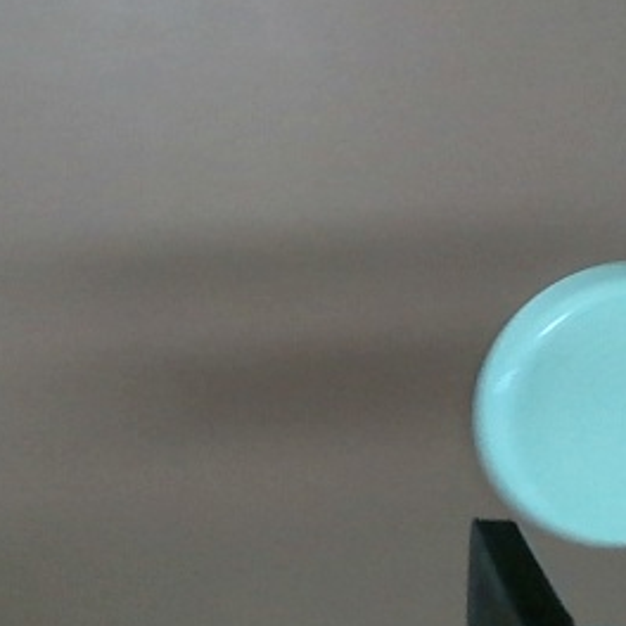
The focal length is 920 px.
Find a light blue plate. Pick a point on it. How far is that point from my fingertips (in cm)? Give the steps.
Where the fingertips would meet: at (201, 538), depth: about 16.4 cm
Light blue plate: at (622, 387), depth: about 56.0 cm
Ahead = object depth - fingertip depth = 56.0 - 16.4 = 39.6 cm
Right of the fingertips: about 23.3 cm
Down from the fingertips: about 5.8 cm
Total distance = sqrt(ahead^2 + right^2 + down^2) = sqrt(39.6^2 + 23.3^2 + 5.8^2) = 46.3 cm
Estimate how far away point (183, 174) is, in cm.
54.8
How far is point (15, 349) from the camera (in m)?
0.554
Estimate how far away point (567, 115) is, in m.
0.557
